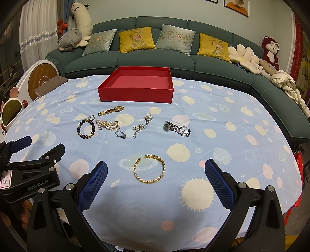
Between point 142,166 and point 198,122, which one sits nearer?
point 142,166

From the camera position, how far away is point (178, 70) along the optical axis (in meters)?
0.94

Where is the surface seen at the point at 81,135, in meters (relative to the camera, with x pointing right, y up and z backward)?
(-0.180, -0.023, -0.252)

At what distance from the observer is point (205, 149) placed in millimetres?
242

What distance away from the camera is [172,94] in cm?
33.9

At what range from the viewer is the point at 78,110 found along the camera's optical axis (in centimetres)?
32.7

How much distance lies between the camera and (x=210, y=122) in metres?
0.31

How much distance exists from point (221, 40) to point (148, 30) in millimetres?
995

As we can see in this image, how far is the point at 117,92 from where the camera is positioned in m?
0.34

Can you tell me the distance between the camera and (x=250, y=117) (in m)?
0.34

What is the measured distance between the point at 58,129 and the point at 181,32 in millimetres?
1468

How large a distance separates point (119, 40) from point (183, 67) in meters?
0.97

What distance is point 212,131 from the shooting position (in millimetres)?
282

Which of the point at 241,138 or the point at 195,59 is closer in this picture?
the point at 241,138

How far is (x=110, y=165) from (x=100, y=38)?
1610mm

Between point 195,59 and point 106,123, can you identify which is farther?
point 195,59

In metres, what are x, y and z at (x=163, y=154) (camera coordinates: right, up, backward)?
(0.018, -0.056, -0.232)

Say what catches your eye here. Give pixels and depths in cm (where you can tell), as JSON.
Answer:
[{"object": "gold chain bracelet", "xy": [149, 168]}, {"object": "pearl bracelet", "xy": [107, 124]}, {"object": "gold watch", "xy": [111, 110], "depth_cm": 32.8}, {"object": "empty red box", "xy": [136, 93], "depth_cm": 34.2}, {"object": "ring", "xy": [120, 134]}, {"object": "dark bead bracelet", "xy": [86, 129]}]
